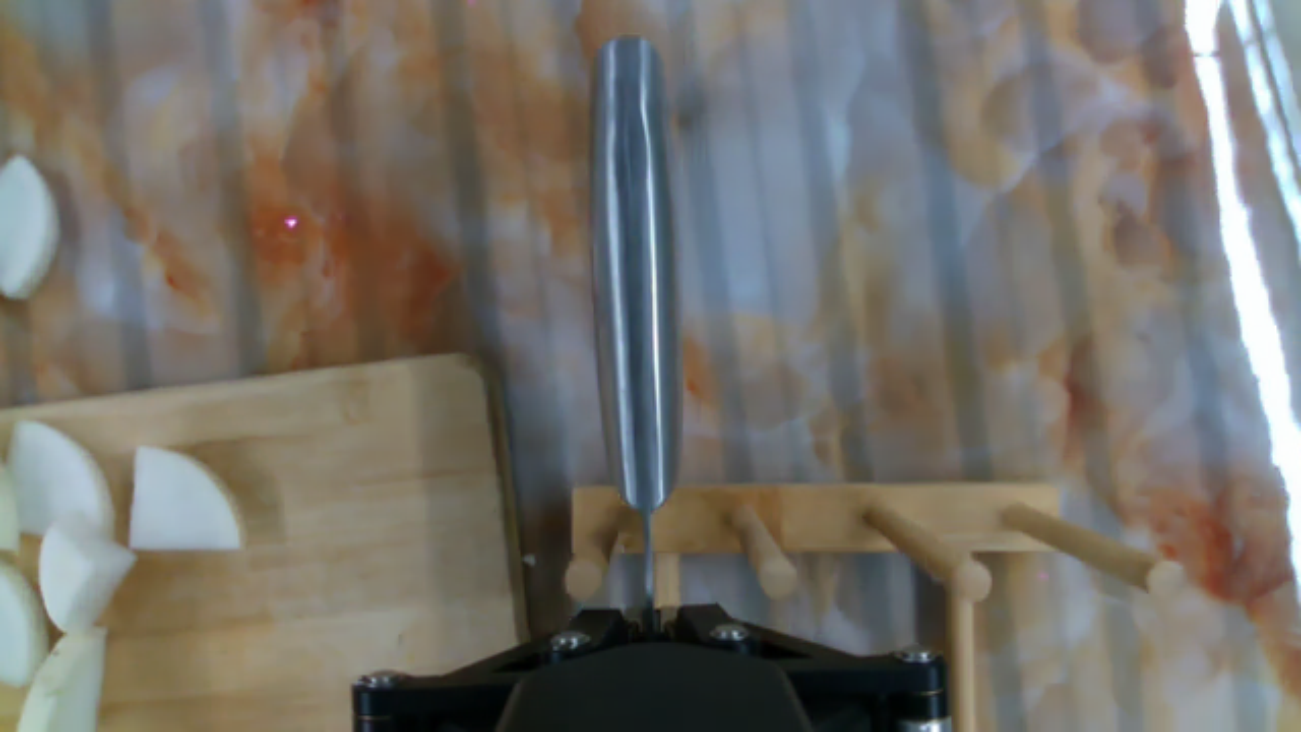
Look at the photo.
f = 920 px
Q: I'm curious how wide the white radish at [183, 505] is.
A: approx. 3.0 cm
